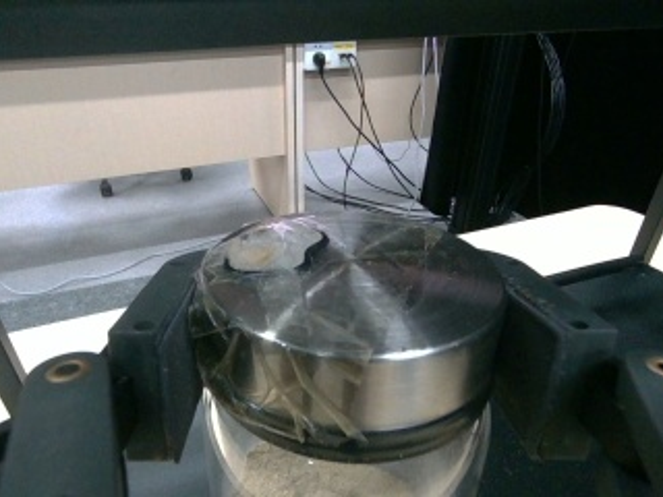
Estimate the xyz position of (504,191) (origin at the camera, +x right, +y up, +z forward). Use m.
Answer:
(0.518, 0.172, 1.385)

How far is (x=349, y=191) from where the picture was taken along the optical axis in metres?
2.001

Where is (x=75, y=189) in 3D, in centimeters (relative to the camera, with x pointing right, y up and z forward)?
(-118.3, 27.3, 200.1)

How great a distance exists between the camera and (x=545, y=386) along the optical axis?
0.075m

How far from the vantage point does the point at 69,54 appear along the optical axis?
13.0 centimetres

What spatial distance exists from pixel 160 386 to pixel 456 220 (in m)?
1.438

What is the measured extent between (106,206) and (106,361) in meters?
2.037

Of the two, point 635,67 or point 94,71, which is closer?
point 635,67

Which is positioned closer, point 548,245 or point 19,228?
point 548,245

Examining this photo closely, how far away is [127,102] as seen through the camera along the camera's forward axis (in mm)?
1246

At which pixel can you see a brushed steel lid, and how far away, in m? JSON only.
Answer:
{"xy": [353, 301], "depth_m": 0.077}

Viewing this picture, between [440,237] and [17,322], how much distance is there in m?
1.460

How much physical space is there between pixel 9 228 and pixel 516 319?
203.9 centimetres

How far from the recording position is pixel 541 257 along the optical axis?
35.5 cm

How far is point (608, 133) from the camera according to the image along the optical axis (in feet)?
3.598

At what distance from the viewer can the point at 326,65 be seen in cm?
140.3

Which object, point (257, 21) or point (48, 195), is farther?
point (48, 195)

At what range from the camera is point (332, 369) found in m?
0.066
